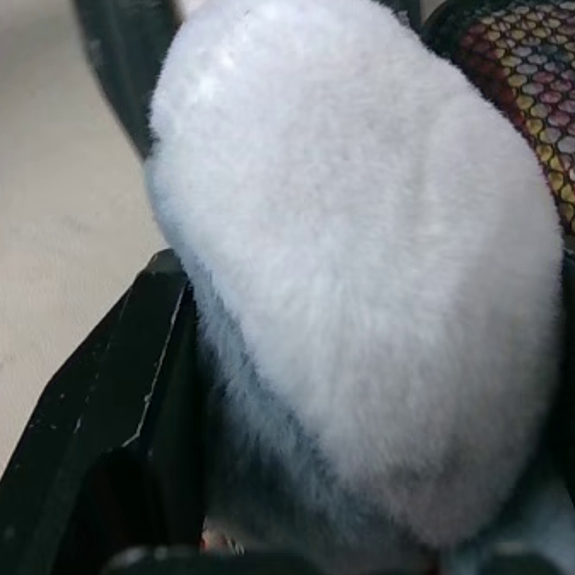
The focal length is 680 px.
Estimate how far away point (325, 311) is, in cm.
6.4
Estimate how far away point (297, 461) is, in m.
0.068
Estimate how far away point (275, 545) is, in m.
0.073
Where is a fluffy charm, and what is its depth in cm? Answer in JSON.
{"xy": [359, 220], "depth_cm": 6.6}
